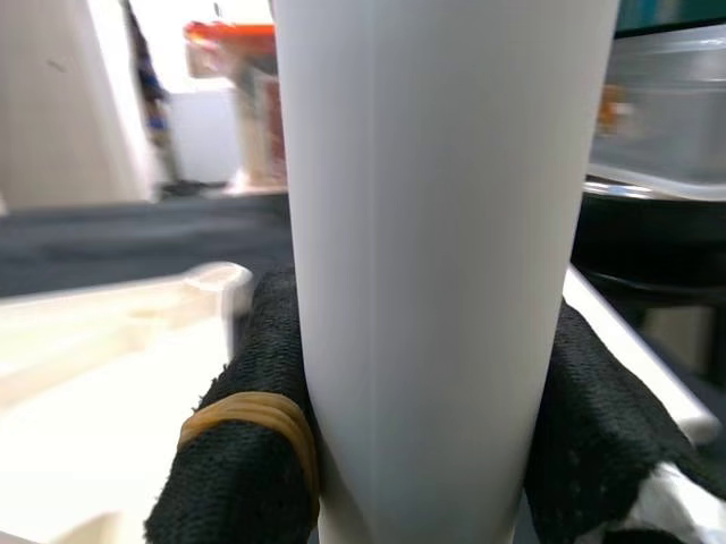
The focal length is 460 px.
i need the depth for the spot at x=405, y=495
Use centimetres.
6.1 centimetres.
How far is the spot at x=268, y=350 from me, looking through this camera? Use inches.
2.6 inches.
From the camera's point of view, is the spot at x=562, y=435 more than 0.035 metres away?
Yes.
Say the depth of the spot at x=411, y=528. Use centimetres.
6.3 centimetres.
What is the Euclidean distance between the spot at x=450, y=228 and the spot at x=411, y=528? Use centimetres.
4.2 centimetres.
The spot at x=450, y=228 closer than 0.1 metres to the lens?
Yes.
